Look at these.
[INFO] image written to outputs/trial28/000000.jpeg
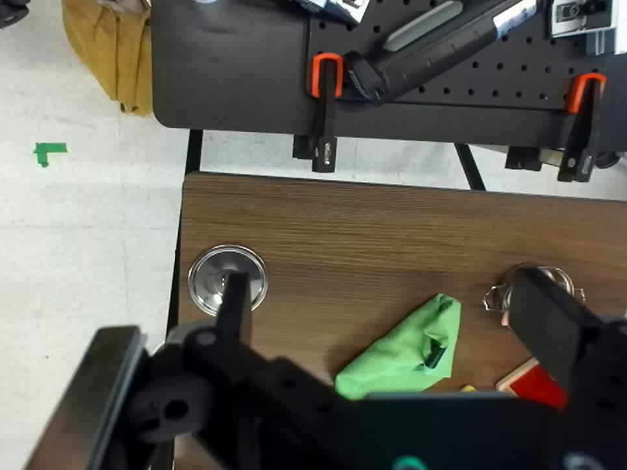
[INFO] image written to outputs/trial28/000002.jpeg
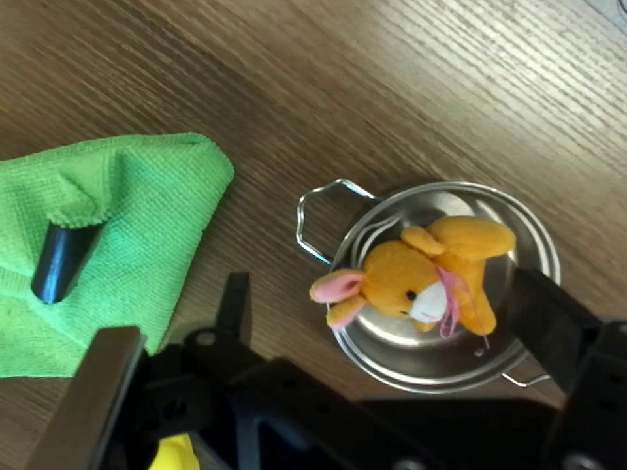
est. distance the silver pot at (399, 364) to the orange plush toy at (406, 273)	0.060 metres
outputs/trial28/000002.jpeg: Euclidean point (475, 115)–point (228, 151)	0.115 metres
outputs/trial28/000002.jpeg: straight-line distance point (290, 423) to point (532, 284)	0.095 metres
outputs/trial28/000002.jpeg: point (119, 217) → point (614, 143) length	0.220 metres
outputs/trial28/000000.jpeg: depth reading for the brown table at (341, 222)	0.594 metres
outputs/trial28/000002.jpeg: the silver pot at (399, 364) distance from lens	0.248 metres
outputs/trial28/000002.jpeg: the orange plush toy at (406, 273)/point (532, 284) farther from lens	The orange plush toy at (406, 273)
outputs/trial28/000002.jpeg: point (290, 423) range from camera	0.082 metres
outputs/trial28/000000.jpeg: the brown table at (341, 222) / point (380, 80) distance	0.182 metres
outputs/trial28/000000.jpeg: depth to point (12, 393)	1.373 metres
